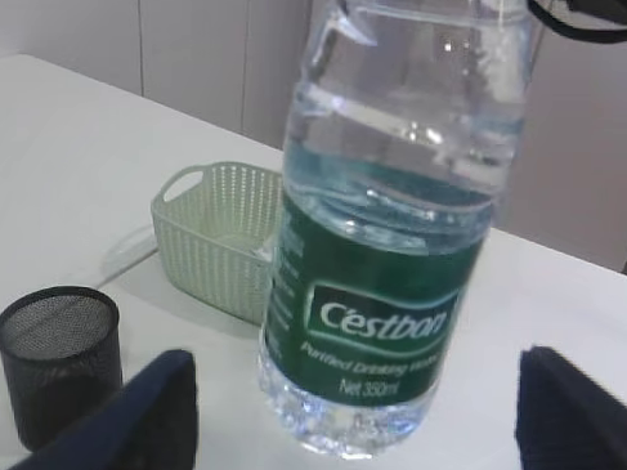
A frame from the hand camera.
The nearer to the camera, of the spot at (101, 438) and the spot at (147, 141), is the spot at (101, 438).
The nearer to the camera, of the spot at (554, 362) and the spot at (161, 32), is the spot at (554, 362).
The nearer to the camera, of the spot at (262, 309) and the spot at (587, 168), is the spot at (262, 309).
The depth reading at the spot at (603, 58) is 1425 mm.
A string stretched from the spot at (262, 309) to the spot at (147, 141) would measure 437 mm.
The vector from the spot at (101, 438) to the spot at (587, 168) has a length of 1651 mm.
